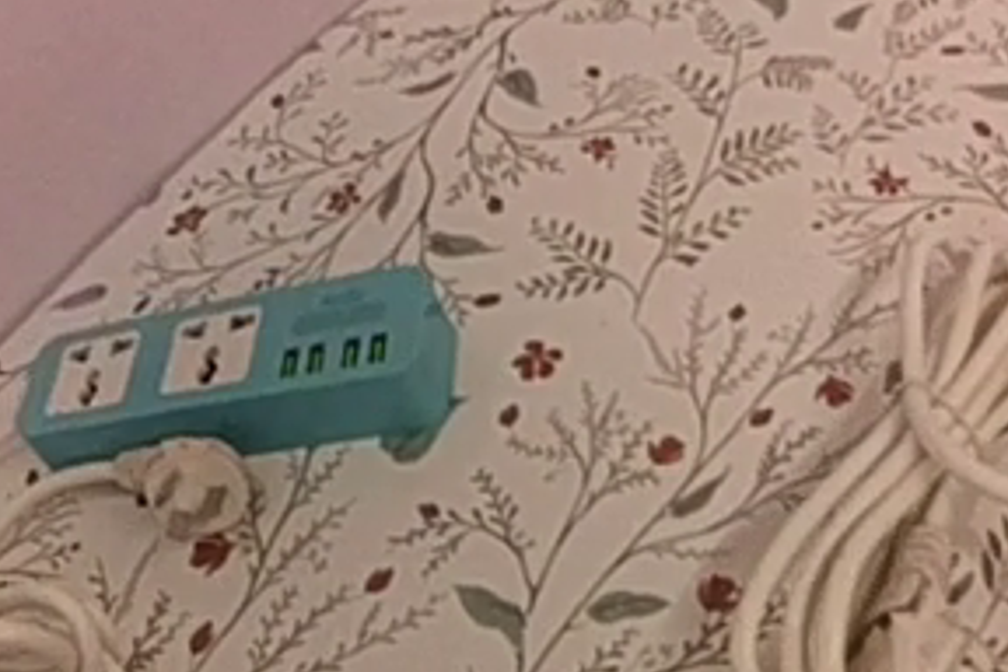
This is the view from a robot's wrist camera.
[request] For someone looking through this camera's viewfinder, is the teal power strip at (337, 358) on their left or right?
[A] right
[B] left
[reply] [B] left
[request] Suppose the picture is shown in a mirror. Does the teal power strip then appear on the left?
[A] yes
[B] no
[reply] [B] no
